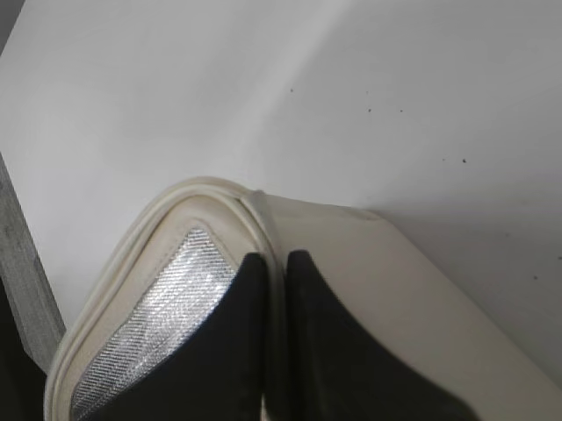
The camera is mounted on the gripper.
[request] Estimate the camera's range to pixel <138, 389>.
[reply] Close to 6.2cm.
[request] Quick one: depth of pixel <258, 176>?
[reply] Close to 32.8cm.
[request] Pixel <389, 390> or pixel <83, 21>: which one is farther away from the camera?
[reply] Pixel <83, 21>, it's more distant.
